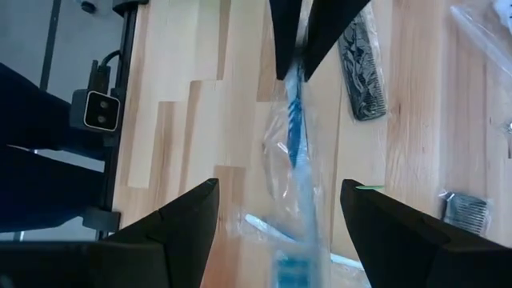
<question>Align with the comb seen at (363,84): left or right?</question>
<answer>Right</answer>
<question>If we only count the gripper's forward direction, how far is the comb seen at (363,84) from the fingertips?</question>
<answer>16.6 cm</answer>
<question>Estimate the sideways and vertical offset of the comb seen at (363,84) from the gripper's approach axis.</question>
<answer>Right by 9.5 cm, up by 2.2 cm</answer>
